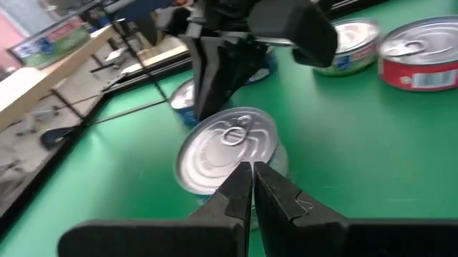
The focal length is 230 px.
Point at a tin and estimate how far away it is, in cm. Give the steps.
Pixel: (229, 151)
Endpoints: (175, 169), (278, 135)
Size in the image = √((278 - 175)² + (169 - 135)²) = 108 px
Real size ≈ 8.2 cm
Distance from the camera = focal length · real size / size in the image = 230 · 8.2 / 108 = 17.5 cm
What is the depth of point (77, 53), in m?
0.273
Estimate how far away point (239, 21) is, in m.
0.180
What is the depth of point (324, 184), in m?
0.193
